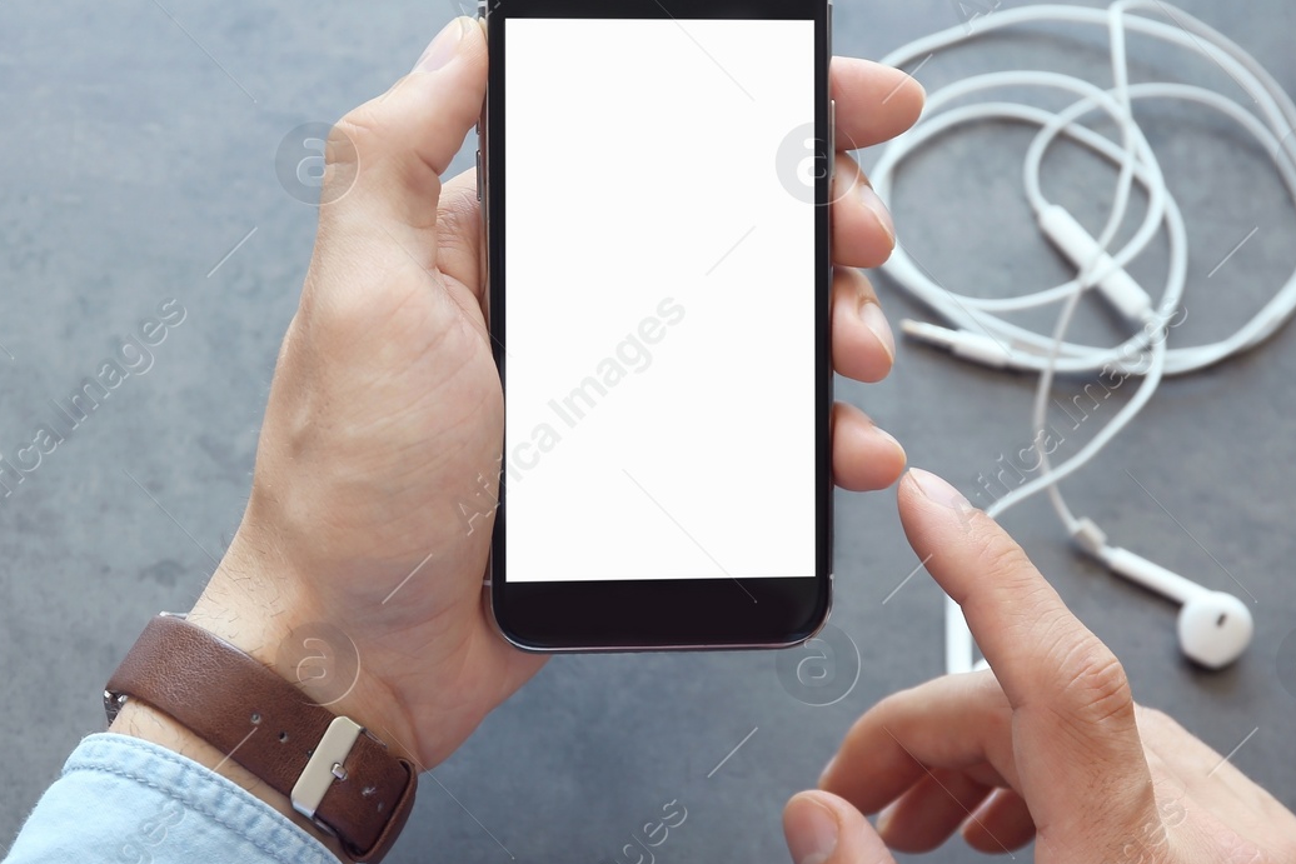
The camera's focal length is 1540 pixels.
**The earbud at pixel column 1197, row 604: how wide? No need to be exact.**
14 mm

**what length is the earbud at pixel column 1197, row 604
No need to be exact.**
37 mm

